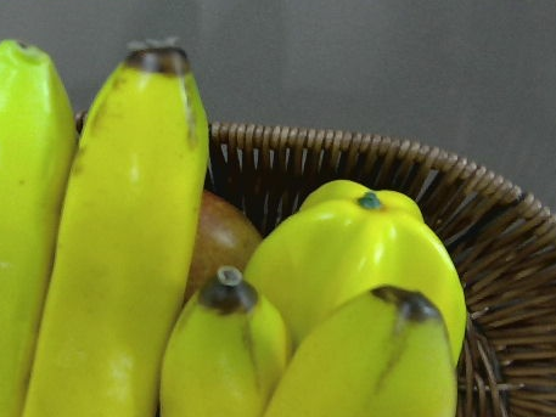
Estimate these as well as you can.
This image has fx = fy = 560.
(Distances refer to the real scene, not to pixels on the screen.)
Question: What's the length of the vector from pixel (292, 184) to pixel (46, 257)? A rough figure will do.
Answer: Around 9 centimeters.

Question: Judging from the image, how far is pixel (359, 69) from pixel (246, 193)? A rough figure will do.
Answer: Around 8 centimeters.

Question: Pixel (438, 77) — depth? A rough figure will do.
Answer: Around 23 centimeters.

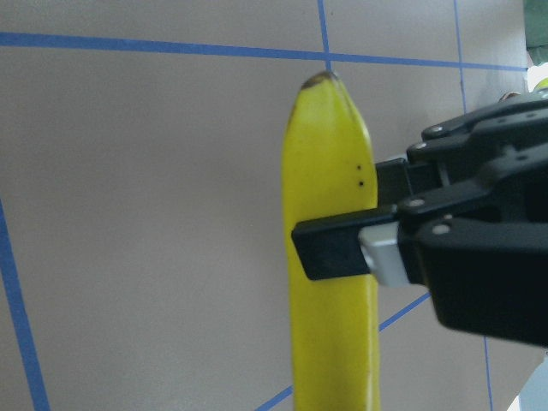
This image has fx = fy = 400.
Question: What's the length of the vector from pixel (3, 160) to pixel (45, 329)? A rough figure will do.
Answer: Around 13 centimeters.

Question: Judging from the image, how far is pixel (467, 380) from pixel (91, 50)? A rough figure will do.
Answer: Around 88 centimeters.

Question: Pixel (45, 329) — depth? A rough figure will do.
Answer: Around 31 centimeters.

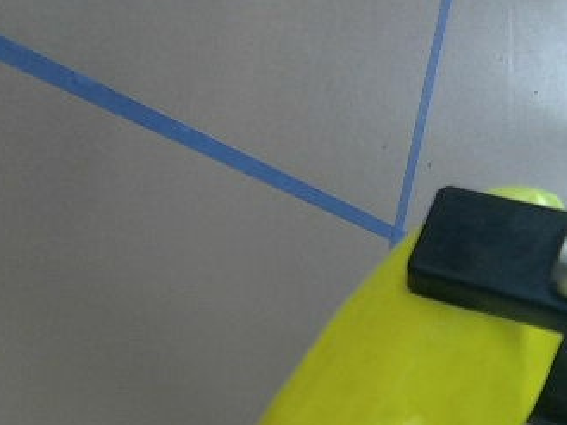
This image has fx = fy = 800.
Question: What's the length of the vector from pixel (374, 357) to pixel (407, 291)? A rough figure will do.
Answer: Around 2 centimeters.

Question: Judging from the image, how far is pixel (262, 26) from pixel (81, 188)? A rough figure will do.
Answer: Around 15 centimeters.

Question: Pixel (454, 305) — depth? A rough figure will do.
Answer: Around 17 centimeters.

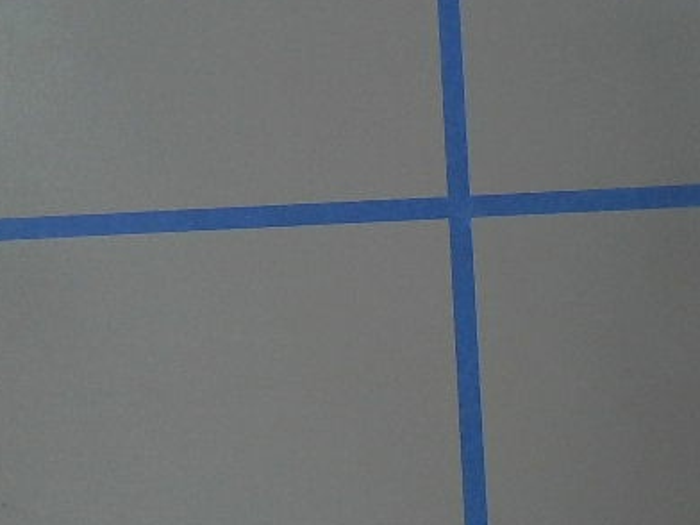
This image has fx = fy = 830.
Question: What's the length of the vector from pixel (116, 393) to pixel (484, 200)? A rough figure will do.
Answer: Around 19 centimeters.

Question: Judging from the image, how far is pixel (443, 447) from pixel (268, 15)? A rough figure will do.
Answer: Around 21 centimeters.

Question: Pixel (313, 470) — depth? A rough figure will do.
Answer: Around 36 centimeters.

